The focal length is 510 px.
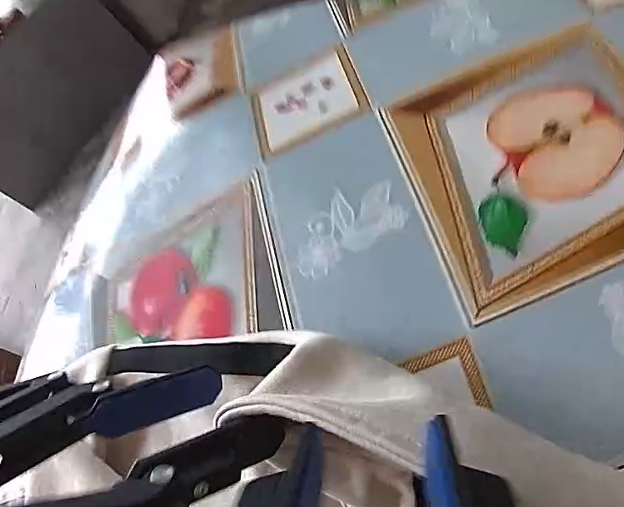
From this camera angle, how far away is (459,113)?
255mm

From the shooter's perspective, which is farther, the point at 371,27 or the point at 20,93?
the point at 20,93

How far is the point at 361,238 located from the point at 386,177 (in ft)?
0.116

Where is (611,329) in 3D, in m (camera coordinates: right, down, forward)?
(0.118, 0.028, 0.177)

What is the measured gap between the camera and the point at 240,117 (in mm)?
328

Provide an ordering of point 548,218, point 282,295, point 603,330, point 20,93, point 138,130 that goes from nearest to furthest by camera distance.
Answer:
point 603,330 < point 548,218 < point 282,295 < point 138,130 < point 20,93

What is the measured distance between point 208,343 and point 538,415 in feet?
0.512

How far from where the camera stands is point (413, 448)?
0.128 m

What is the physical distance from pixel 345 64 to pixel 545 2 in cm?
13.2

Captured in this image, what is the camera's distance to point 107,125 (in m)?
1.357

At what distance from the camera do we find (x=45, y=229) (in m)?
1.293

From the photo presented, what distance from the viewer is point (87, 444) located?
0.794ft

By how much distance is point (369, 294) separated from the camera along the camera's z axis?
23.1cm

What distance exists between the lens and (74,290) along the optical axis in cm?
33.0

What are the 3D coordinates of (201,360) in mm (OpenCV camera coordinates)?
(-55, 51, 243)

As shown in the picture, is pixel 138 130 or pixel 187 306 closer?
pixel 187 306

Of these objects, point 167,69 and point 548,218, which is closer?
point 548,218

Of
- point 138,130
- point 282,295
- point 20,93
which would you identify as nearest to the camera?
point 282,295

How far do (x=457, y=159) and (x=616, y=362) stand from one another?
123mm

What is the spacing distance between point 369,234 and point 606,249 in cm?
11.0

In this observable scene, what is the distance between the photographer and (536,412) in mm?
177

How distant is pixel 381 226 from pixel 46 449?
17.7cm

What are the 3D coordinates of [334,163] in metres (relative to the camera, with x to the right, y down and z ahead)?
(0.012, -0.049, 0.275)
